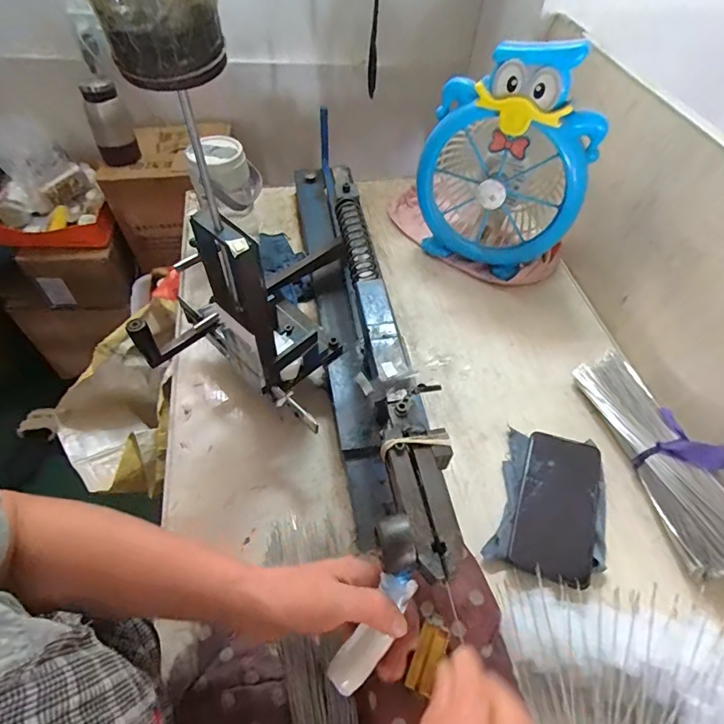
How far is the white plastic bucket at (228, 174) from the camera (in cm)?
65.6
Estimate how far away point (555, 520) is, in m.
0.485
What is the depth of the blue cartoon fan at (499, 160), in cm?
64.6
